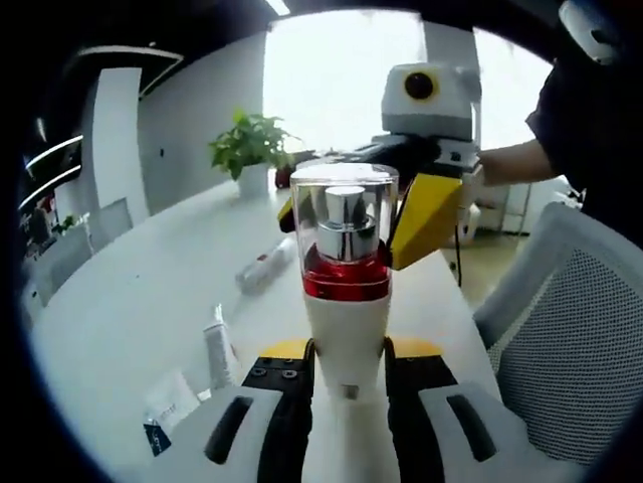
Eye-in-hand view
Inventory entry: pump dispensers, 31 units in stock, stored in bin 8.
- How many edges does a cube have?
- A cube has twelve edges.
- How far into the scene is the skincare bottle at pixel <346, 302>, counting from the camera?
- 8.2 cm
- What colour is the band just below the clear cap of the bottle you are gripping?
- The band below the clear cap is red.
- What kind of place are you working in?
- You are in a bright indoor room that looks like an office.
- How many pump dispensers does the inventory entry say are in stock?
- 31 units
- What's the distance from my viewpoint to point <406, 255>?
- 6.7 cm
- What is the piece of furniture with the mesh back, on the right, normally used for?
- Sitting on
